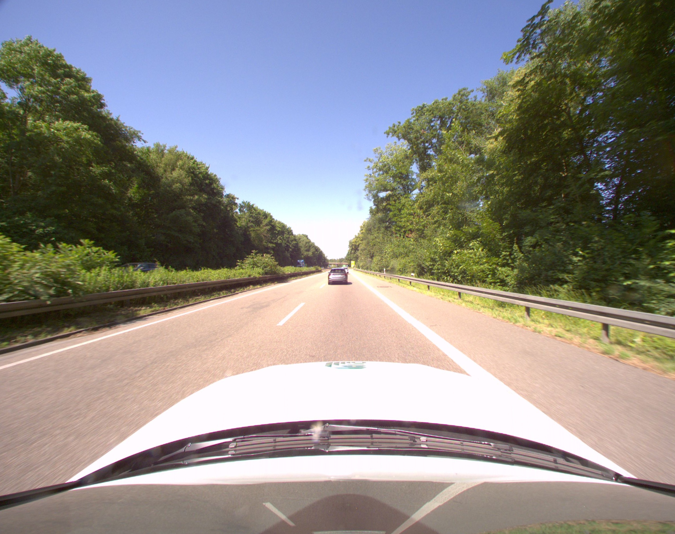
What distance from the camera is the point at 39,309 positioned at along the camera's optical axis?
5751 mm

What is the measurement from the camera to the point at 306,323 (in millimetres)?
6885

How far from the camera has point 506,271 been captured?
1013 centimetres

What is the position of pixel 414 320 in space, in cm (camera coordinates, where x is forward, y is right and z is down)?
(715, 206, 152)

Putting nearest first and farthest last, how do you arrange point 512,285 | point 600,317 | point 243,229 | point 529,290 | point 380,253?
point 600,317, point 529,290, point 512,285, point 380,253, point 243,229

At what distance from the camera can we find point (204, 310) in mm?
9095

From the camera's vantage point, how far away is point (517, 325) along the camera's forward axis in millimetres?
6396

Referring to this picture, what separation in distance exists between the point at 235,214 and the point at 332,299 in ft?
154

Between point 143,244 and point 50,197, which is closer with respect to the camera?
point 50,197

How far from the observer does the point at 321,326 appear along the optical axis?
6.61m

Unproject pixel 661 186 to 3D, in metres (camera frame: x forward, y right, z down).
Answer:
(12.22, 15.47, -3.77)

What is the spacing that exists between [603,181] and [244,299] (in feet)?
50.5

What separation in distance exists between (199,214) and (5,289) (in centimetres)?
4026

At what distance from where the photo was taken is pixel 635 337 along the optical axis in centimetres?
461

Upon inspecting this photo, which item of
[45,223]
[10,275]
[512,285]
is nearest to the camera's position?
[10,275]

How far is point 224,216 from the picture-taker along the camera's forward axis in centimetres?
5043

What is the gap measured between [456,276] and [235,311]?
1195 cm

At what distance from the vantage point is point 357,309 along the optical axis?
358 inches

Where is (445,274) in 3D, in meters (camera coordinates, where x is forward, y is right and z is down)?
(16.08, 6.57, 0.59)

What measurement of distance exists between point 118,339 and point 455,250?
15.2m

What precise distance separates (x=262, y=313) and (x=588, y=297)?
31.9 feet

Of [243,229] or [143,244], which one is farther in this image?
[243,229]

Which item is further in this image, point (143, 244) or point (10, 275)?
point (143, 244)
